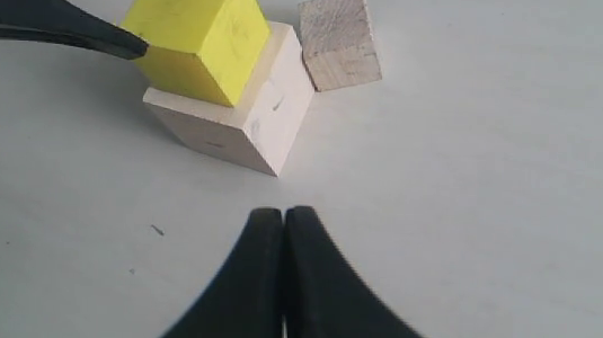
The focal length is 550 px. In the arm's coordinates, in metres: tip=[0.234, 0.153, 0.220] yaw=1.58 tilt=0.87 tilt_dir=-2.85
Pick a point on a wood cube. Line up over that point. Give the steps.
Wood cube: pixel (251, 135)
Where the gripper would land: (400, 331)
Offset right in the image ≈ -0.076 m
Offset up in the image ≈ 0.110 m
Image right, in the arm's axes = (cos(yaw), sin(yaw)) = (cos(1.58), sin(1.58)) = (-0.009, 1.000)
Image up, in the arm's axes = (-sin(yaw), cos(yaw)) = (-1.000, -0.009)
Move = offset right × image right + offset up × image up = -0.076 × (-0.009, 1.000) + 0.110 × (-1.000, -0.009) = (-0.109, -0.077) m
Target = tip + move = (0.234, 0.153) + (-0.109, -0.077) = (0.125, 0.076) m
Length of the move = √((-0.109)² + (-0.077)²) = 0.133 m
Already lined up (within 0.02 m)? 0.133 ≥ 0.02, so no
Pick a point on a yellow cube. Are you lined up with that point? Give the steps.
Yellow cube: pixel (196, 15)
Where the gripper would land: (400, 331)
Offset right in the image ≈ -0.086 m
Offset up in the image ≈ 0.155 m
Image right, in the arm's axes = (cos(yaw), sin(yaw)) = (cos(1.58), sin(1.58)) = (-0.009, 1.000)
Image up, in the arm's axes = (-sin(yaw), cos(yaw)) = (-1.000, -0.009)
Move = offset right × image right + offset up × image up = -0.086 × (-0.009, 1.000) + 0.155 × (-1.000, -0.009) = (-0.154, -0.087) m
Target = tip + move = (0.234, 0.153) + (-0.154, -0.087) = (0.080, 0.066) m
Length of the move = √((-0.154)² + (-0.087)²) = 0.177 m
Lined up (within 0.02 m)? 0.177 ≥ 0.02, so no
